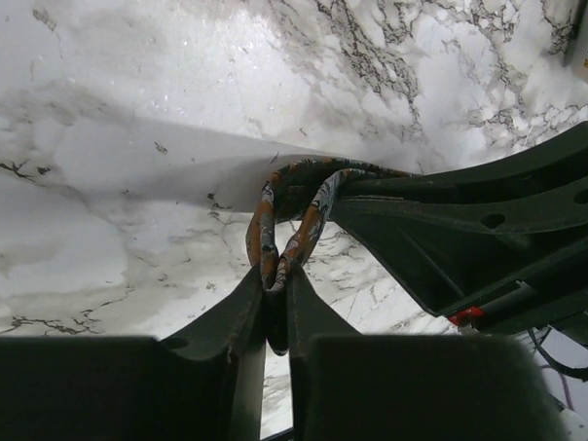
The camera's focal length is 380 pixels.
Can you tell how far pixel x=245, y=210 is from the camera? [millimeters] Pixel x=245, y=210 lies at roughly 192mm from the camera.
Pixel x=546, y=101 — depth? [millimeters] The distance from the camera to pixel x=546, y=101 is 322mm.
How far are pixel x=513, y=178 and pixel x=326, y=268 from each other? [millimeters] The distance of pixel x=513, y=178 from pixel x=326, y=268 is about 124mm.
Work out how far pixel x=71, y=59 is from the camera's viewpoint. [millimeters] The camera is separated from pixel x=71, y=59 by 121mm.
